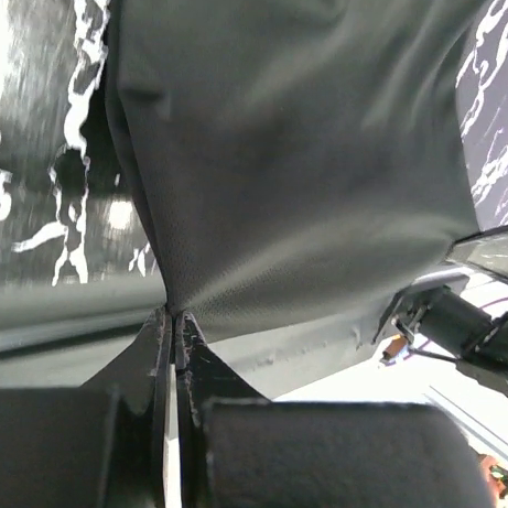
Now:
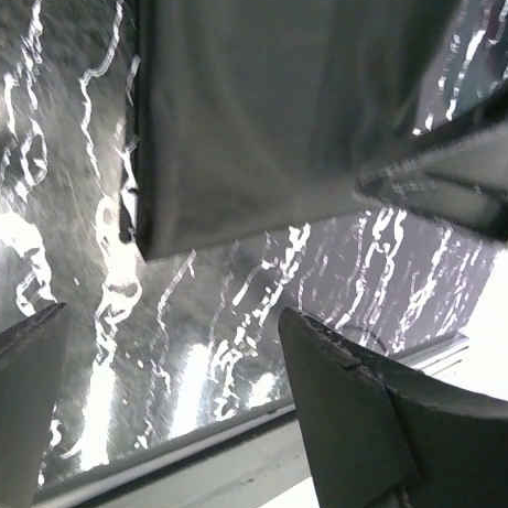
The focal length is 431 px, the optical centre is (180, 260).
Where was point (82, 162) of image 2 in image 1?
out of view
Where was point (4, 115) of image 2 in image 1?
out of view
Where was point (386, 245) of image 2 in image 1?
[484, 63]
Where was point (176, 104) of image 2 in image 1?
out of view
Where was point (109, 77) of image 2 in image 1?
out of view
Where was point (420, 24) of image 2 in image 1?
out of view
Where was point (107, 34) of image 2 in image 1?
out of view
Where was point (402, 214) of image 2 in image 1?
out of view
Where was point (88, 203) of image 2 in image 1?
out of view
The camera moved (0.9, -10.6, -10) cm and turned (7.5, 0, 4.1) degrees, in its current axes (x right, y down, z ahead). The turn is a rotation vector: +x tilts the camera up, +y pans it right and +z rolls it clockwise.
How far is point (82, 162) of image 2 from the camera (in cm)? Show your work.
In image 1: out of view, so can't triangulate
Depth ≈ 20.9 cm
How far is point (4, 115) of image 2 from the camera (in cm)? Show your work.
In image 1: out of view, so can't triangulate
Depth ≈ 18.0 cm
